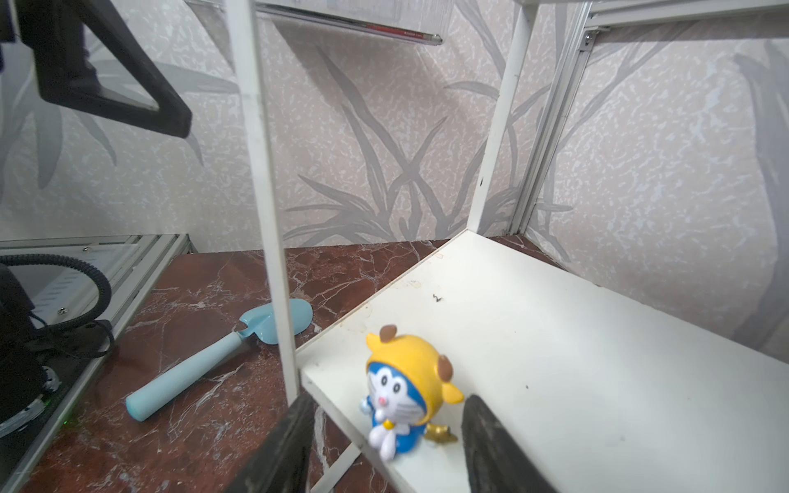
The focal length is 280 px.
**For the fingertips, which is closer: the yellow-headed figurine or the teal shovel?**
yellow-headed figurine

